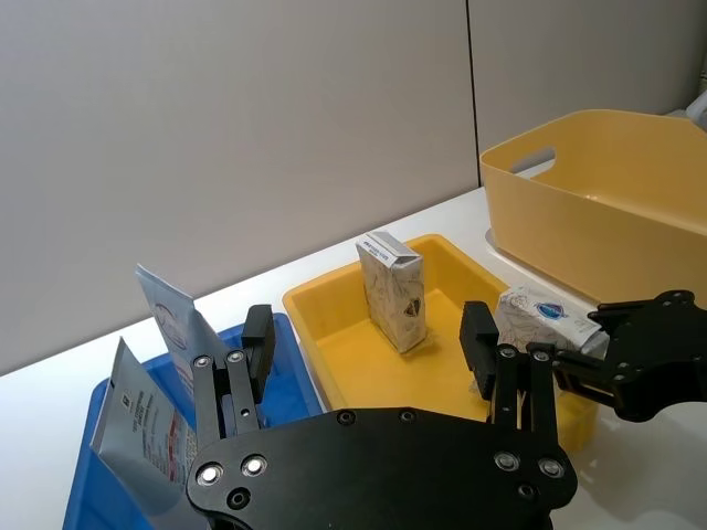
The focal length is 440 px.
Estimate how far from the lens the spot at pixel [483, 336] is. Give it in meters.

Around 0.165 m

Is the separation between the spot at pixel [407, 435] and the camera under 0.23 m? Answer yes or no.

Yes

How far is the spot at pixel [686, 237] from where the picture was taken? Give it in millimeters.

Around 327 mm

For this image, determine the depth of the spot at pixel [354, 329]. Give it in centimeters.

Around 48.0 cm

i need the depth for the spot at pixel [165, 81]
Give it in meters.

Around 0.454 m

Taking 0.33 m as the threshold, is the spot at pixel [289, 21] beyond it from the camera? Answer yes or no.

Yes

